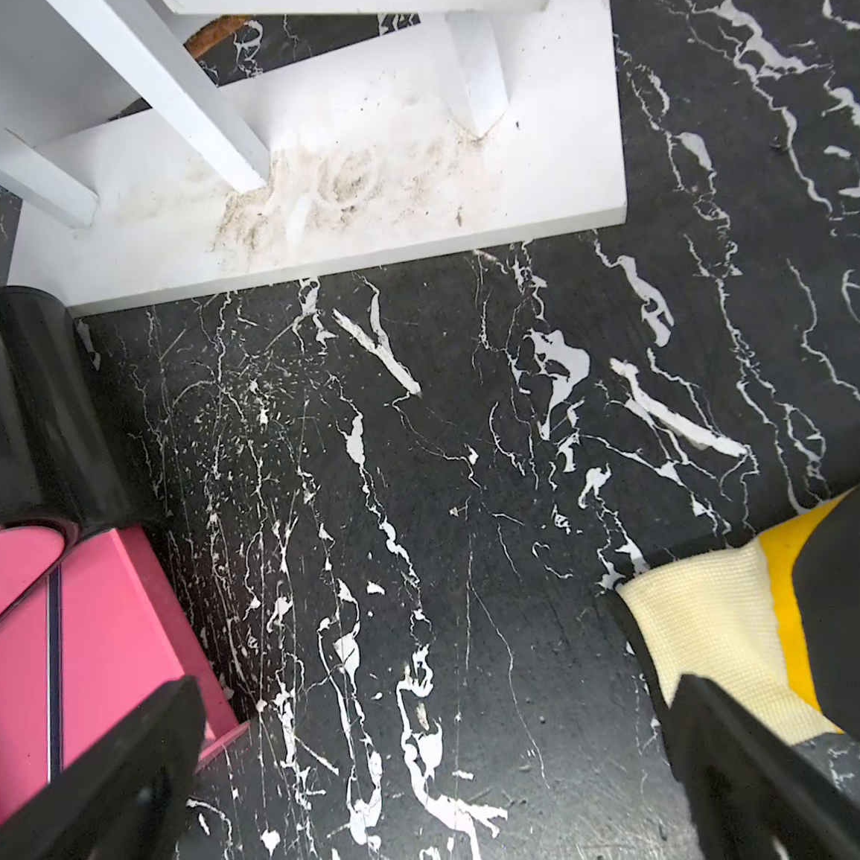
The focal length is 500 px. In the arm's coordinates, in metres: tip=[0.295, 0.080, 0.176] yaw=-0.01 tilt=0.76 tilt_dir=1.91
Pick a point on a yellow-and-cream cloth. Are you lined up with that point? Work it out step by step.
Yellow-and-cream cloth: pixel (721, 624)
Going straight down, the gripper lands at: (545, 612)
Offset right in the image ≈ 0.076 m
Offset up in the image ≈ 0.001 m
Image right, in the arm's axes = (cos(yaw), sin(yaw)) = (cos(-0.01), sin(-0.01)) = (1.000, -0.010)
Image up, in the arm's axes = (-sin(yaw), cos(yaw)) = (0.010, 1.000)
Move = offset right × image right + offset up × image up = 0.076 × (1.000, -0.010) + 0.001 × (0.010, 1.000) = (0.076, 0.000) m
New position = tip + move = (0.295, 0.080) + (0.076, 0.000) = (0.371, 0.080) m
Distance to move = √(0.076² + 0.000²) = 0.076 m
Lined up (within 0.02 m)? 0.076 ≥ 0.02, so no
